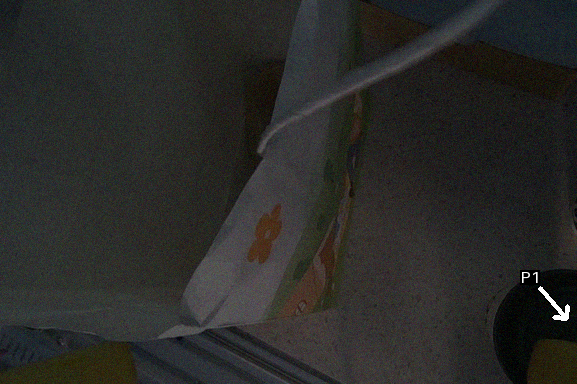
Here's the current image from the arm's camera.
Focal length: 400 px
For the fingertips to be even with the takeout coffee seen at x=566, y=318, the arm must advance 12 centimeters.
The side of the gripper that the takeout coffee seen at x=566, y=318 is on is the right.
